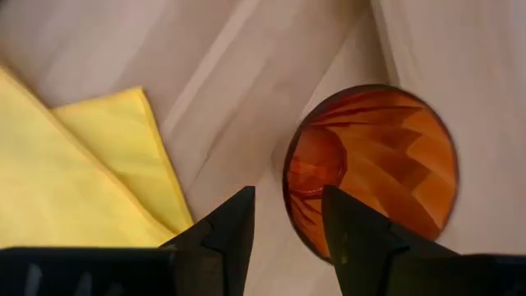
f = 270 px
Question: Could you estimate how far the yellow cloth at pixel column 90, row 164 is from the fingertips of the gripper? (in inches)
Answer: Around 6.8 inches

